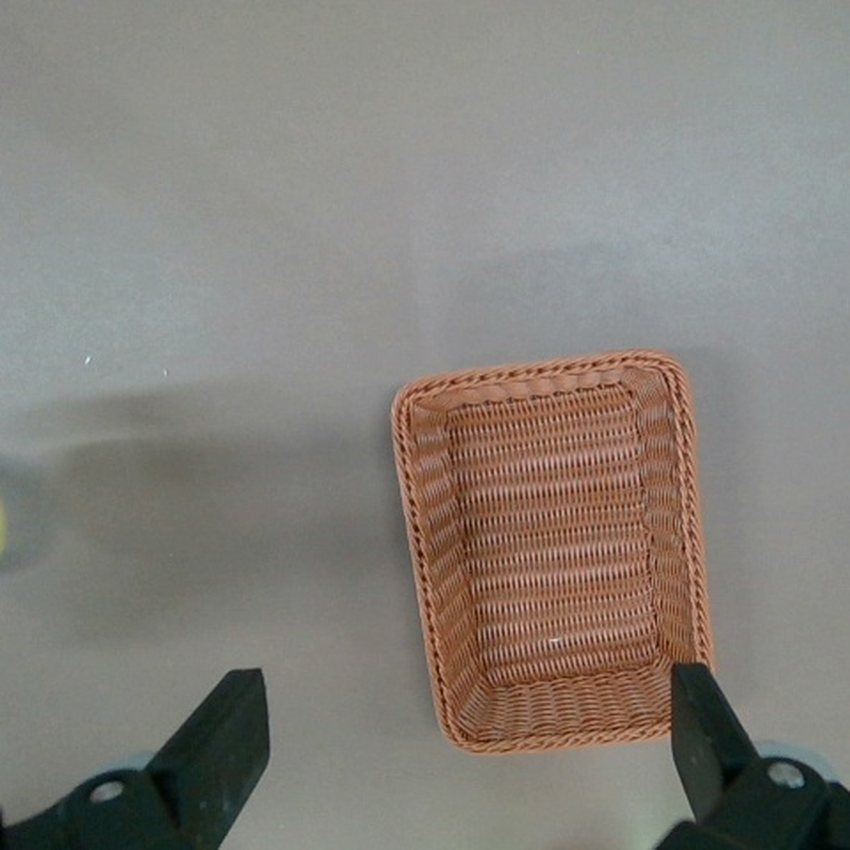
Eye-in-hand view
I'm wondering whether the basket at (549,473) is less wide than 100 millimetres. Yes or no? No
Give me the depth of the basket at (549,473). 62.2 centimetres
